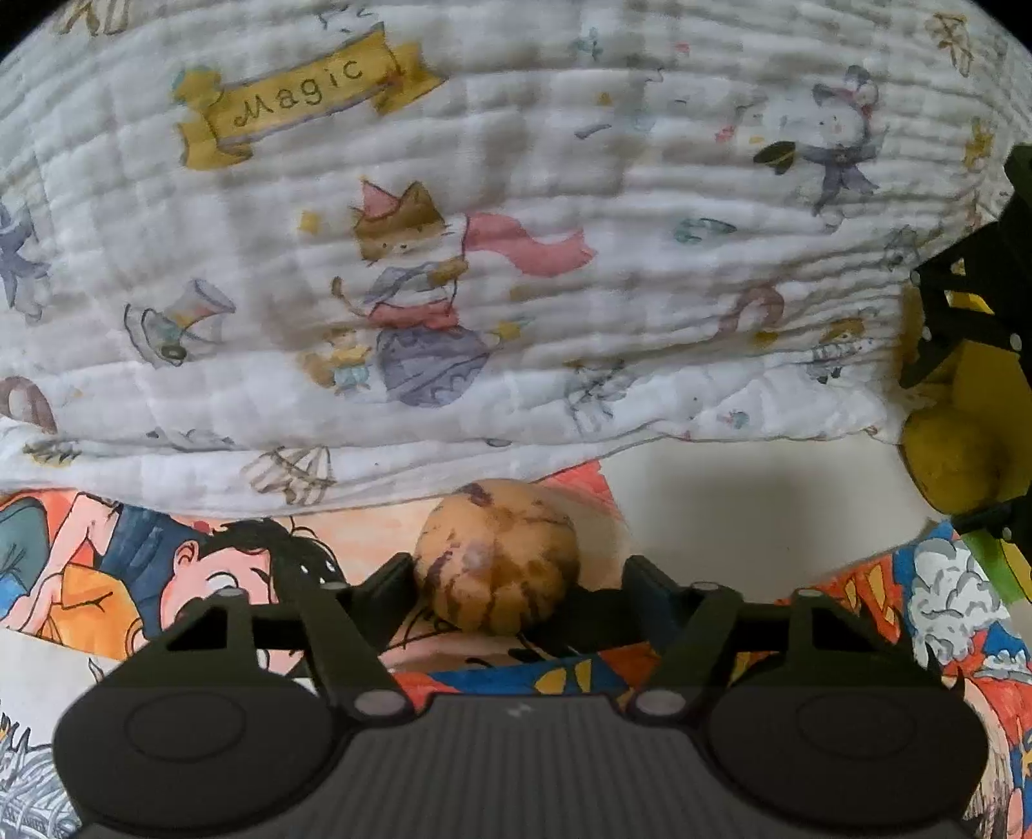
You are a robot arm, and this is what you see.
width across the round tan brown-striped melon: 5 centimetres.
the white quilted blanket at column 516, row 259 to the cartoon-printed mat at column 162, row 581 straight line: 18 centimetres.
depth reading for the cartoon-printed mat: 14 centimetres.
